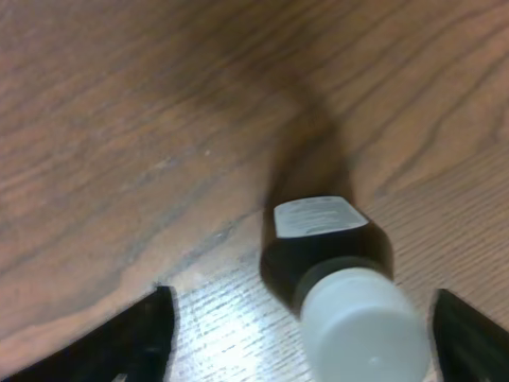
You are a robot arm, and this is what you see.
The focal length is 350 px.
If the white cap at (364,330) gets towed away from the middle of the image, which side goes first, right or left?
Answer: Right.
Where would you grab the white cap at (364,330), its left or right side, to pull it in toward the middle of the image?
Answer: Left.
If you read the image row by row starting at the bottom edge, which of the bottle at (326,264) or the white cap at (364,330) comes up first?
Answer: The white cap.
